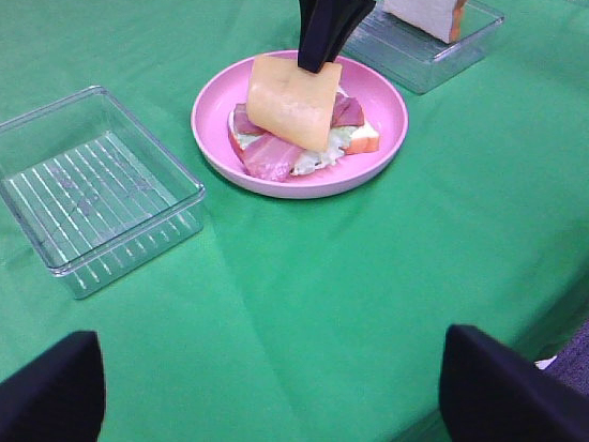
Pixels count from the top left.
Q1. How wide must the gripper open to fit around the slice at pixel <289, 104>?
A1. ~8 centimeters

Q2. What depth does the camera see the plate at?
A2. ~54 centimeters

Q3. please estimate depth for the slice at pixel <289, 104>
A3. ~47 centimeters

